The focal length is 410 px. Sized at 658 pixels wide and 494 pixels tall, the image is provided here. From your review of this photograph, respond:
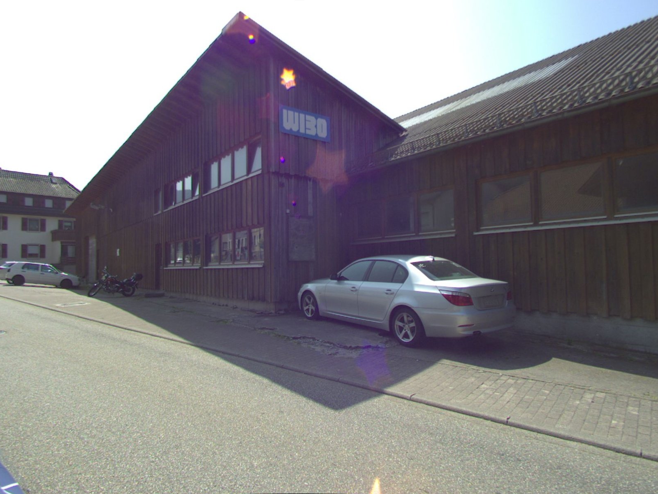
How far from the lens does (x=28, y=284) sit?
23.3 m

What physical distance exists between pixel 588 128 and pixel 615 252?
6.86ft

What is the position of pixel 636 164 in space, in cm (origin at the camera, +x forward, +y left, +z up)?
(810, -575, 151)

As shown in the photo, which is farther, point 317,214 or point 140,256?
point 140,256

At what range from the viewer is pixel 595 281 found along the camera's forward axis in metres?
7.12

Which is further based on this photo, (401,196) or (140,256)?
(140,256)

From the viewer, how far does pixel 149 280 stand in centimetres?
1871

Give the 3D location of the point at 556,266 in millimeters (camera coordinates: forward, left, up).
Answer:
(7573, -4026, -337)

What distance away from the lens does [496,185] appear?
31.7ft

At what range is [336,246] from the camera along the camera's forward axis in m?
11.5

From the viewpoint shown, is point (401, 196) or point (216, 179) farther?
point (216, 179)

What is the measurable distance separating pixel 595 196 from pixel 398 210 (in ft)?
18.9

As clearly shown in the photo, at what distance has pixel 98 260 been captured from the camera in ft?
98.7

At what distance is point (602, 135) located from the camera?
277 inches

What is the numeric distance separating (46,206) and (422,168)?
51.0 meters

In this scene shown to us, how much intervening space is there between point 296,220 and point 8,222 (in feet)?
156

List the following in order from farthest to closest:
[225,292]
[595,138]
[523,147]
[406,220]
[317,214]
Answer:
[406,220], [225,292], [317,214], [523,147], [595,138]

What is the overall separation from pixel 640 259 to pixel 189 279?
41.9 feet

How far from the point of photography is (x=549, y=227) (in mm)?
7666

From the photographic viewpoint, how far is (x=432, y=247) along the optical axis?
31.5 feet

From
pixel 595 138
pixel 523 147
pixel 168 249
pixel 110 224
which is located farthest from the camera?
pixel 110 224

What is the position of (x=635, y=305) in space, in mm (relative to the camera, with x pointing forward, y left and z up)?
(6664, -4711, -880)

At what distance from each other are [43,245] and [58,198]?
5.75m
